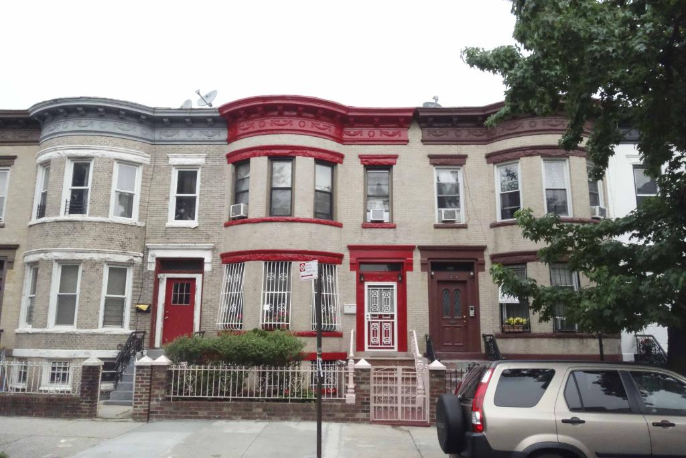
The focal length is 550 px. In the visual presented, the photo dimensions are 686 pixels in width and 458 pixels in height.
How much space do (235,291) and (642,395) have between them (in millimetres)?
11142

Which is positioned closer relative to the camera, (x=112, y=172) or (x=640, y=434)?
(x=640, y=434)

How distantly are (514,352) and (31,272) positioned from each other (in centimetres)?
1396

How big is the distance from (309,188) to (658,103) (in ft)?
33.0

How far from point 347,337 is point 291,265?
2540mm

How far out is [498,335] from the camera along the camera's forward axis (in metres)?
15.3

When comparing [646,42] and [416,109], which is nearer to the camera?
[646,42]

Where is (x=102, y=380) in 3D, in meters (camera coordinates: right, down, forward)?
(-6.21, 3.91, 14.21)

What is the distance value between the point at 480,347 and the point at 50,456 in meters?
10.9

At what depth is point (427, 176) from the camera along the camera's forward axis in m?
16.6

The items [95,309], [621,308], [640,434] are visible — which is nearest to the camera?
[640,434]

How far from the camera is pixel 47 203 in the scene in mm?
15914

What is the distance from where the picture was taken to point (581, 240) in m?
8.67

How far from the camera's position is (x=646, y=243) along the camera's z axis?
26.9 ft

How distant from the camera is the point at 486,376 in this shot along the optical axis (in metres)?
6.30

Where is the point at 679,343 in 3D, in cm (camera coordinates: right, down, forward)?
(491, 167, 804)

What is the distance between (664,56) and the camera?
707cm

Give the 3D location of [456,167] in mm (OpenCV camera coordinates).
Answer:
(3444, -1869, 16703)

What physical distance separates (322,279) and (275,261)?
141cm

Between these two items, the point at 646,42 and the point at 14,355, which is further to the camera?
the point at 14,355

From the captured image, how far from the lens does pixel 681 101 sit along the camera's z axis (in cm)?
688

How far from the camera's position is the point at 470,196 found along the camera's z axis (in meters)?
16.4

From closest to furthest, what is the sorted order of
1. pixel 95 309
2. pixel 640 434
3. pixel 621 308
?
pixel 640 434 → pixel 621 308 → pixel 95 309
